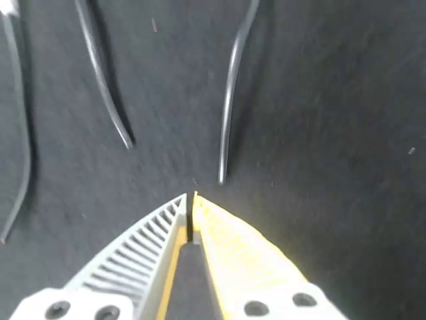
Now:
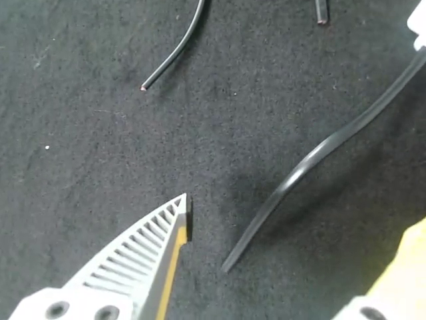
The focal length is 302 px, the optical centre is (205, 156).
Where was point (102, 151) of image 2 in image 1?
out of view
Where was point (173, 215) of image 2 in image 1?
on the gripper
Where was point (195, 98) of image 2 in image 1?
[51, 227]
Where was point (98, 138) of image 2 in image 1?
out of view
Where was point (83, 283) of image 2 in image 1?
on the gripper
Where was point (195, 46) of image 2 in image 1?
[36, 184]
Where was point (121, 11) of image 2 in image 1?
out of view
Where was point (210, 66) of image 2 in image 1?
[54, 197]
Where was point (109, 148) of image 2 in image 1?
out of view
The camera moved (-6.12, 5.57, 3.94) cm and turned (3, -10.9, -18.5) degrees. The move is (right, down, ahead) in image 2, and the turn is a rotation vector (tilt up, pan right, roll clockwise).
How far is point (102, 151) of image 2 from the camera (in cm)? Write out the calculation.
In image 1: out of view, so can't triangulate
Depth ≈ 16.6 cm
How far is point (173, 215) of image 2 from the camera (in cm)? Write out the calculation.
In image 1: it moves with the camera, so can't triangulate
Depth ≈ 11.4 cm
